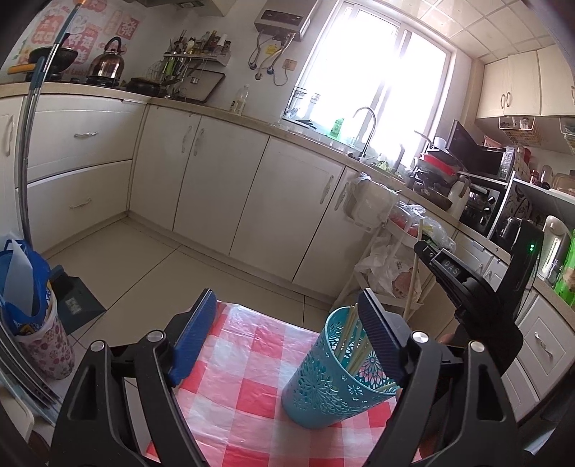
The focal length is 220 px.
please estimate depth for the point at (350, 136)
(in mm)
1439 millimetres
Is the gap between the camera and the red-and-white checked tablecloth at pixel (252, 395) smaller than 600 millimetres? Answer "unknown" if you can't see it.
yes
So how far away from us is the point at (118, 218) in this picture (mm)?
1094 millimetres
